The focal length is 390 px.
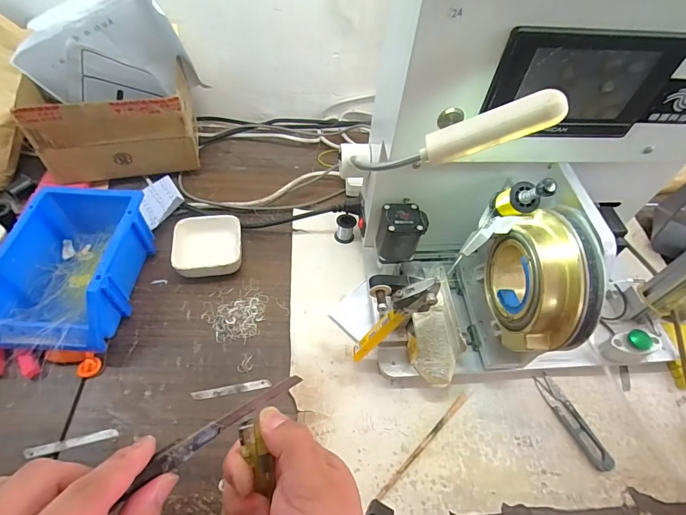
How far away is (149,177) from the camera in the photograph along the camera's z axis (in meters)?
0.583

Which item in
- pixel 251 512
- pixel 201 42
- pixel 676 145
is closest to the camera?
pixel 251 512

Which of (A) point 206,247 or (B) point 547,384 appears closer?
(B) point 547,384

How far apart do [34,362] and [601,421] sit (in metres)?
0.612

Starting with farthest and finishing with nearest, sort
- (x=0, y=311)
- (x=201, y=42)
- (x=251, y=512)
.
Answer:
1. (x=201, y=42)
2. (x=0, y=311)
3. (x=251, y=512)

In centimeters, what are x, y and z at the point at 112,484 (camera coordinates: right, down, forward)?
(-11.2, 11.0, 19.0)

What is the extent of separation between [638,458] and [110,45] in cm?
78.0

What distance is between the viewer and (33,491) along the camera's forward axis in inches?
7.01

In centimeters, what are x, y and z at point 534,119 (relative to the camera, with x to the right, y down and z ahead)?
(11.5, -8.3, 23.5)

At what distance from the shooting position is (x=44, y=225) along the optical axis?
467 millimetres

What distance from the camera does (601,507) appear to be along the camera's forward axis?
1.219ft

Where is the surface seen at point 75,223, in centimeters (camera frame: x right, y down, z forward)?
(-35.1, -4.4, 51.1)

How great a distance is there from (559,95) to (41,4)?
680 millimetres

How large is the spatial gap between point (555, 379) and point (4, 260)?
0.617 meters

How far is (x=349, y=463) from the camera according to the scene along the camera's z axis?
0.381 metres

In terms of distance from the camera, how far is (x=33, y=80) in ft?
1.666

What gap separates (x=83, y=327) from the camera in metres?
0.404

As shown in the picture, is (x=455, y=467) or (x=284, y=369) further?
(x=284, y=369)

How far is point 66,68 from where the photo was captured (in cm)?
51.7

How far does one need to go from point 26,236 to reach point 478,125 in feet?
1.610

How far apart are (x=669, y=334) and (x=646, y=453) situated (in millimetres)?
149

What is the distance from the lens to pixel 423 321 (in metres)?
0.454
